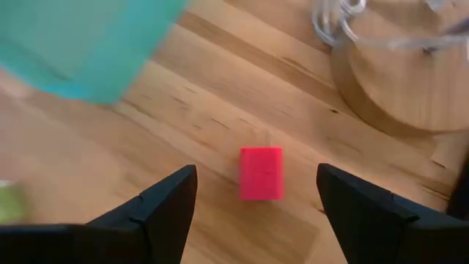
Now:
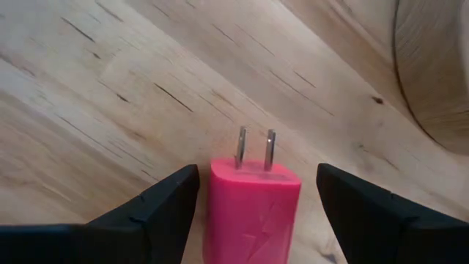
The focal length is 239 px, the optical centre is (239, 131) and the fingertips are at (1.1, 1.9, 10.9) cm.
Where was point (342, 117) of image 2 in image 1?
[313, 123]
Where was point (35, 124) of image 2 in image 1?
[157, 141]
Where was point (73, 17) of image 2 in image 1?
[174, 94]
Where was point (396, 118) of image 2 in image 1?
[348, 119]
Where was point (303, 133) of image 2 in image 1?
[292, 134]
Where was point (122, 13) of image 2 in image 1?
[195, 90]
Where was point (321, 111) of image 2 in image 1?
[299, 121]
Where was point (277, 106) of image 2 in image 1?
[274, 121]
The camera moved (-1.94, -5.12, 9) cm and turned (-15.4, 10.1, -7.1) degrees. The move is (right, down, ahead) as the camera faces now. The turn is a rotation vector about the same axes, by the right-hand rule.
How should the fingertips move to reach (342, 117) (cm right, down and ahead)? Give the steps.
Match in image 1: (313, 123)
Lens distortion: small
With the camera's turn undone = (313, 123) rotated by (15.4, -10.1, 7.1) degrees = (275, 65)
Parallax in x = 275 − 342 = -67 px
Pixels from centre = 275 − 239 = 36 px
Depth = (focal length × move right − pixels from centre × move ahead) ÷ parallax = (239 × (-1.94) − 36 × 9) ÷ (-67) = (-463.66 − 324) ÷ (-67) = -787.66 ÷ (-67) = 11.8 cm
Right of the camera = (x − centre x) × depth ÷ focal length = (342 − 239) × 11.8 ÷ 239 = 5.1 cm
Down from the camera = (y − centre y) × depth ÷ focal length = (117 − 131) × 11.8 ÷ 239 = -0.7 cm
From the fingertips = (right, down, depth) − fingertips = (5.1, -0.7, 11.8) − (1.1, 1.9, 10.9) = (4.0, -2.6, 0.9) cm
Would the fingertips close on that exact spot? no
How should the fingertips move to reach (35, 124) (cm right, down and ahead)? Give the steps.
Match in image 1: (157, 141)
Lens distortion: small
With the camera's turn undone = (157, 141) rotated by (15.4, -10.1, 7.1) degrees = (106, 59)
Parallax in x = 106 − 35 = 71 px
Pixels from centre = 106 − 239 = -133 px
Depth = (focal length × move right − pixels from centre × move ahead) ÷ parallax = (239 × (-1.94) − (-133) × 9) ÷ 71 = (-463.66 − (-1197)) ÷ 71 = 733.34 ÷ 71 = 10.3 cm
Right of the camera = (x − centre x) × depth ÷ focal length = (35 − 239) × 10.3 ÷ 239 = -8.8 cm
Down from the camera = (y − centre y) × depth ÷ focal length = (124 − 131) × 10.3 ÷ 239 = -0.3 cm
From the fingertips = (right, down, depth) − fingertips = (-8.8, -0.3, 10.3) − (1.1, 1.9, 10.9) = (-9.9, -2.2, -0.6) cm
Would the fingertips close on that exact spot? no
